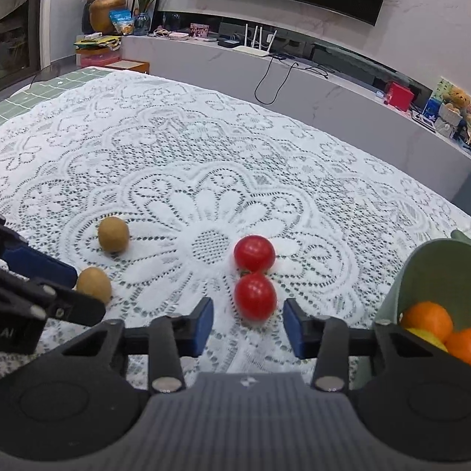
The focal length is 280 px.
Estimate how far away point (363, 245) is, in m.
0.267
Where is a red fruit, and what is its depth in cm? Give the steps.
Pixel: (254, 290)
Endpoints: (247, 274), (263, 320)
Size in pixels = √((263 − 247)² + (320 − 274)²) = 49 px
Physical size ≈ 3.3 cm
Distance from the camera = focal length × physical size ÷ size in pixels = 280 × 3.3 ÷ 49 = 18.9 cm
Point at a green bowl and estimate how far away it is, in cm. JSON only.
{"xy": [452, 273], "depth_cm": 17.8}
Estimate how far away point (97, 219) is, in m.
0.221
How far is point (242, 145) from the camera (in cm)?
35.1
